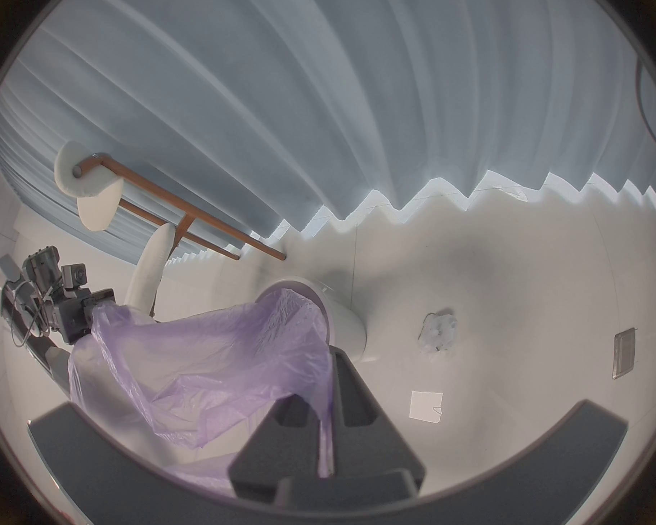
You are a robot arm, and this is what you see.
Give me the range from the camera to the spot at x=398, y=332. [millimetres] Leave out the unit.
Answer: 449
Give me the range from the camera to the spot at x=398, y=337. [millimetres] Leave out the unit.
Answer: 444
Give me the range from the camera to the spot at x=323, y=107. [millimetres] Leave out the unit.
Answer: 350
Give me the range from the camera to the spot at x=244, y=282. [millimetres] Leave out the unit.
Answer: 843
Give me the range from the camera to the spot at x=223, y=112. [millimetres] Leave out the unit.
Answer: 343
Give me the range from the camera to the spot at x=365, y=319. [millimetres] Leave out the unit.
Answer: 505
